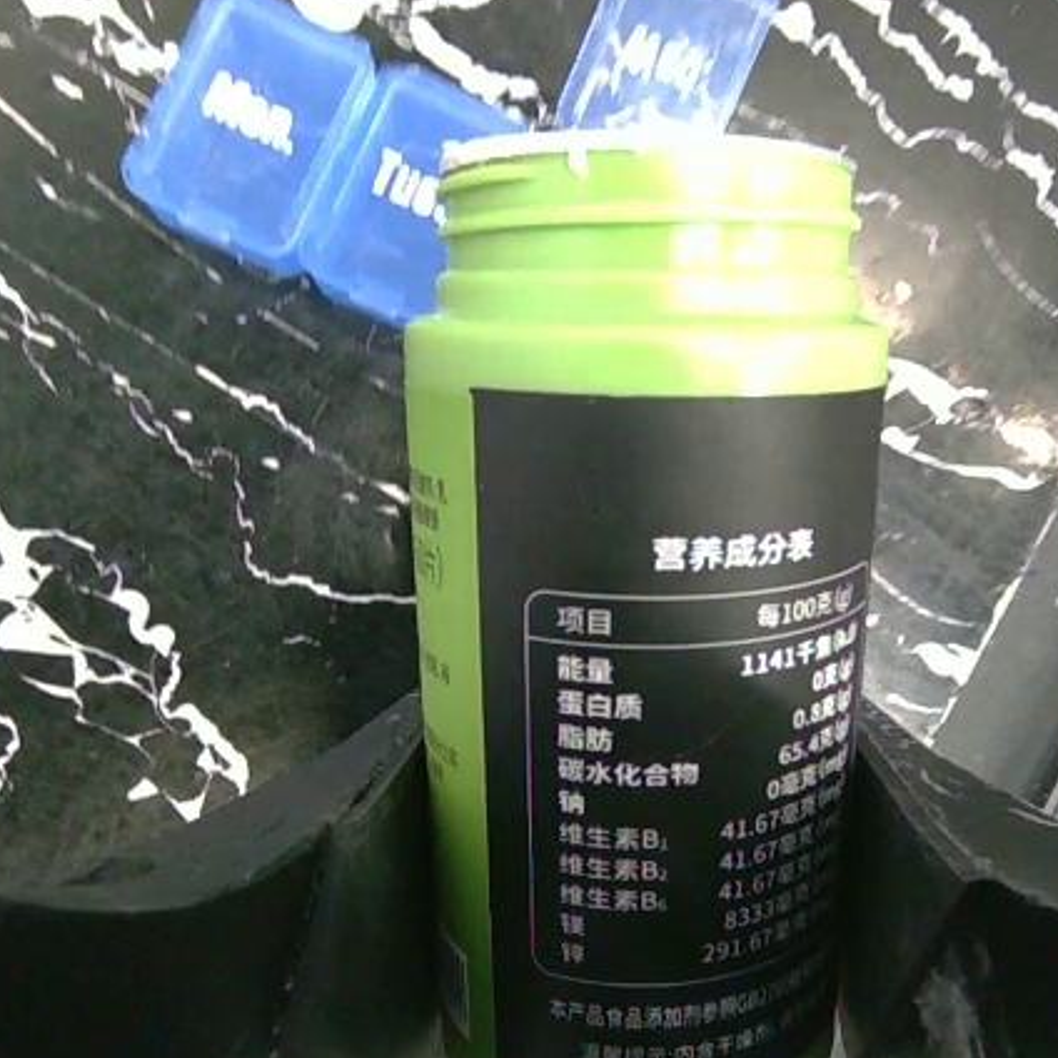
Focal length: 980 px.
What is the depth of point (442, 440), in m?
0.089
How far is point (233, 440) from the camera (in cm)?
17.3
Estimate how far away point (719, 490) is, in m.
0.083
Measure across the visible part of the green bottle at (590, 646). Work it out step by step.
True span: about 4.4 cm
Edges: (422, 646), (862, 646)
Apparent span = 862 - 422 = 440 px
